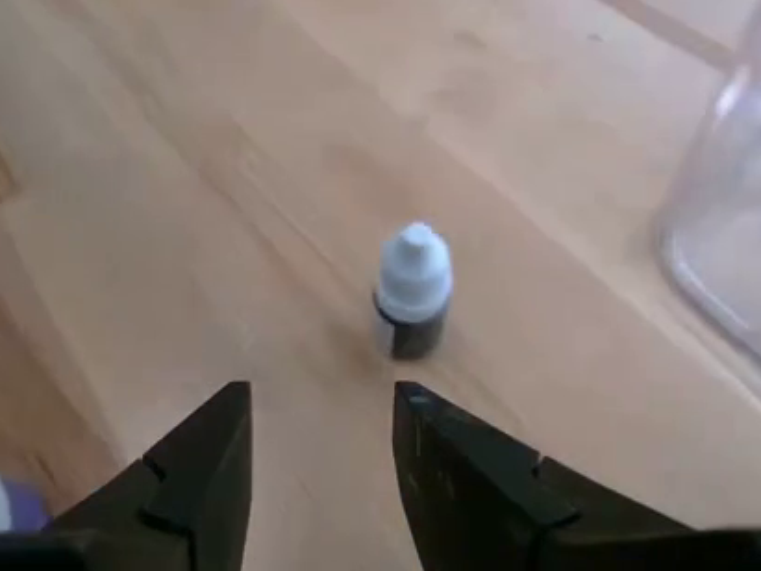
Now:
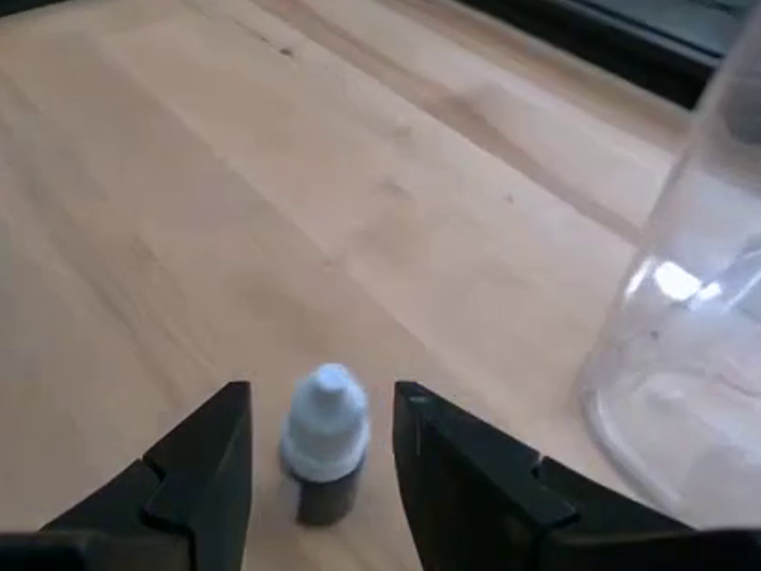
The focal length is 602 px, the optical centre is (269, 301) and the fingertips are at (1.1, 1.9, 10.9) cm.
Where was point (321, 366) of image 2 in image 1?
[410, 225]
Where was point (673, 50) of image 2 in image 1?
out of view
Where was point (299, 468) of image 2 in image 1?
[390, 310]
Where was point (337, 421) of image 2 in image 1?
[423, 272]
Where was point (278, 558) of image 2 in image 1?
[376, 385]
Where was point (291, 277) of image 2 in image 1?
[377, 144]
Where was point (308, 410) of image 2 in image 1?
[397, 263]
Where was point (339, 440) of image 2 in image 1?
[425, 287]
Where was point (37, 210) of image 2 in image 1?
[135, 100]
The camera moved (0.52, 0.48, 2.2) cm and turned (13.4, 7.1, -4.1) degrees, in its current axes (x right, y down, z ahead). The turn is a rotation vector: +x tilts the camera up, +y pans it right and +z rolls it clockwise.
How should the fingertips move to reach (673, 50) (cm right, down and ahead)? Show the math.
Match in image 1: out of view, so can't triangulate
Depth ≈ 26.2 cm
Right of the camera ≈ 17.8 cm
Down from the camera ≈ -11.1 cm
From the fingertips = (right, down, depth) − fingertips = (17.8, -11.1, 26.2) − (1.1, 1.9, 10.9) = (16.7, -13.0, 15.3) cm
Between the fingers? no
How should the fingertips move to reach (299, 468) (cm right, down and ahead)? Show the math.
Match in image 1: (390, 310)
Lens distortion: small, but there's too little parallax to triangulate reliably
Depth ≈ 12.0 cm
Right of the camera = (x − centre x) × depth ÷ focal length = (299 − 269) × 12.0 ÷ 602 = 0.6 cm
Down from the camera = (y − centre y) × depth ÷ focal length = (468 − 301) × 12.0 ÷ 602 = 3.3 cm
From the fingertips = (right, down, depth) − fingertips = (0.6, 3.3, 12.0) − (1.1, 1.9, 10.9) = (-0.5, 1.4, 1.1) cm
Between the fingers? maybe
